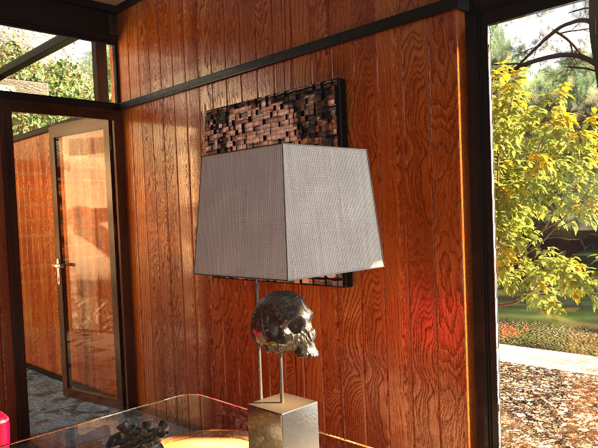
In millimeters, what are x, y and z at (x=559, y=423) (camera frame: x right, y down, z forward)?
(885, 677, 2046)

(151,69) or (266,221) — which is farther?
(151,69)

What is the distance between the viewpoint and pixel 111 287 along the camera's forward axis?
154 inches

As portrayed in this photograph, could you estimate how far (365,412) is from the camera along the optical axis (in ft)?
8.32

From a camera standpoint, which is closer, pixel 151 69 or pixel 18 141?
pixel 151 69

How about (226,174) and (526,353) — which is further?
(526,353)

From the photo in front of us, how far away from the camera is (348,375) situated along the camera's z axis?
2.59 metres

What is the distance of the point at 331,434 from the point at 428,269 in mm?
923

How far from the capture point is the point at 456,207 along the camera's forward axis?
220cm

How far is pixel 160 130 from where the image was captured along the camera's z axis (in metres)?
3.53

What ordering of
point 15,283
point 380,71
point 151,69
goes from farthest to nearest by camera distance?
point 151,69, point 15,283, point 380,71

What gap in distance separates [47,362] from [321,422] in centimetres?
302

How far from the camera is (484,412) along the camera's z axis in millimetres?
2221

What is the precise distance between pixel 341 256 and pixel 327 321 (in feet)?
4.62

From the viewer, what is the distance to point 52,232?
15.3 feet

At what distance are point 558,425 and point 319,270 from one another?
4.26ft

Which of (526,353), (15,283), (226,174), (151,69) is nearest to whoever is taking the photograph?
(226,174)

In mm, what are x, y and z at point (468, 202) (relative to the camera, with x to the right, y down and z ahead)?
(620, -79, 2221)

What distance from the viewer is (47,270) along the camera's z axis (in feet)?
15.6

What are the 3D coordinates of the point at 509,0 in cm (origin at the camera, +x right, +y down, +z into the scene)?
(72, -77, 210)

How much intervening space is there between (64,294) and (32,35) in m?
1.73

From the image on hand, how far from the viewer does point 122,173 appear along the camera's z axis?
3.83 metres

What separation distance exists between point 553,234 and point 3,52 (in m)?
2.99
